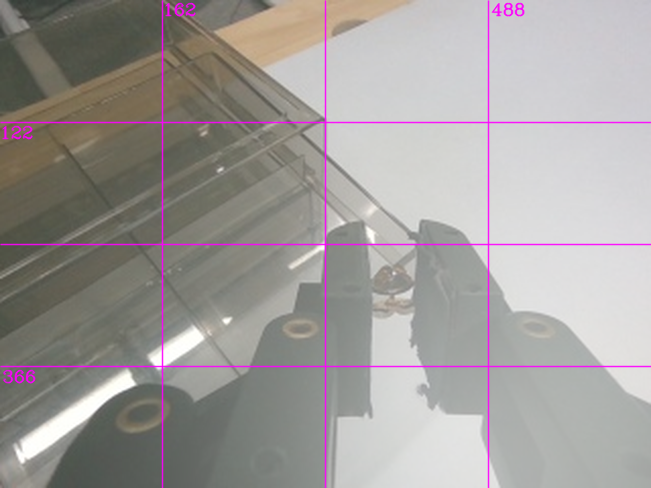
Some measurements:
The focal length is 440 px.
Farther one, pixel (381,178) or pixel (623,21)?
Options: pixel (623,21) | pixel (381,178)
pixel (623,21)
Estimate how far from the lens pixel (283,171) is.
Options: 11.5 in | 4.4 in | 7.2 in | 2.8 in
7.2 in
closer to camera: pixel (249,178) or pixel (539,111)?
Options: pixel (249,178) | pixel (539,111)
pixel (249,178)
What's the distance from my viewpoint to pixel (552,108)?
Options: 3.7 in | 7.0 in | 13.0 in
13.0 in
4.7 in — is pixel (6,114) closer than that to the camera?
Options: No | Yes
No
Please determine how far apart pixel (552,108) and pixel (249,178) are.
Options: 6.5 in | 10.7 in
10.7 in
